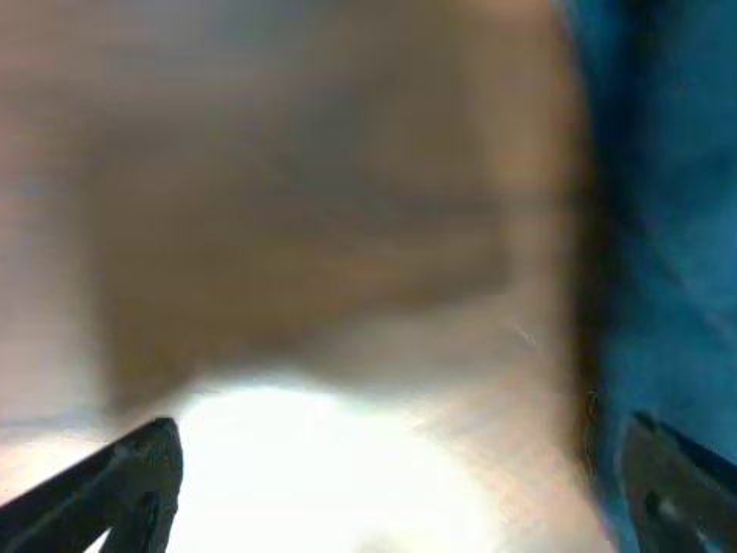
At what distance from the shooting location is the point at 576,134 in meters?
0.124

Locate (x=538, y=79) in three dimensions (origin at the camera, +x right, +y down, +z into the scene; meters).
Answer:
(0.042, -0.049, 0.120)

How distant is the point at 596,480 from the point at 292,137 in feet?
0.415

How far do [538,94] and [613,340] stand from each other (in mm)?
70

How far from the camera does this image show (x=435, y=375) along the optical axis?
0.127 meters

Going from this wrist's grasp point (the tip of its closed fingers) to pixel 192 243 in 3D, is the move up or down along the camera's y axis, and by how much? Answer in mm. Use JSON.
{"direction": "up", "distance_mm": 42}

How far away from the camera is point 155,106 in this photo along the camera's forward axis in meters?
0.108

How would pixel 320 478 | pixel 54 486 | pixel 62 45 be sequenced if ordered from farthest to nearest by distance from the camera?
pixel 320 478 → pixel 62 45 → pixel 54 486

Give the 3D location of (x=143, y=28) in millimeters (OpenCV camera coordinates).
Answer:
(-47, -52, 106)

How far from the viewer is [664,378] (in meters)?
0.139

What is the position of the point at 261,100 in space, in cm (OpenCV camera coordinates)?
(-2.3, -3.9, 11.0)

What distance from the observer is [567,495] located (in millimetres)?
140

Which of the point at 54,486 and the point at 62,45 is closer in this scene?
the point at 54,486

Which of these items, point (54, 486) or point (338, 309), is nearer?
point (54, 486)

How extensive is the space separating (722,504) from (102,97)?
131 millimetres

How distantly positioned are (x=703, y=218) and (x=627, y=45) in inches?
2.04

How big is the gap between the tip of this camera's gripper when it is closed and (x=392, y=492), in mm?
41

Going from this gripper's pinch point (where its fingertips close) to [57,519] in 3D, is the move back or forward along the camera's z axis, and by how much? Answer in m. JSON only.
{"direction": "back", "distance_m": 0.031}

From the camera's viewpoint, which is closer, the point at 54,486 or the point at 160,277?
the point at 54,486

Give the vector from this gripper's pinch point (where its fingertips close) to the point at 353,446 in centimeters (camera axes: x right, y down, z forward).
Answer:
(-0.9, 0.8, 3.2)

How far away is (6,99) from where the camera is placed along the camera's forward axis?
10.4 cm

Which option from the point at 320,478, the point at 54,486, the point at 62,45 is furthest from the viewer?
the point at 320,478

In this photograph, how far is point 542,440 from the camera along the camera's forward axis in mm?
136

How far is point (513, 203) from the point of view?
0.124m

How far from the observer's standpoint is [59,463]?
0.114 m

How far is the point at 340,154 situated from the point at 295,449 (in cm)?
7.2

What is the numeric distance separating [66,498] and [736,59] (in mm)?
172
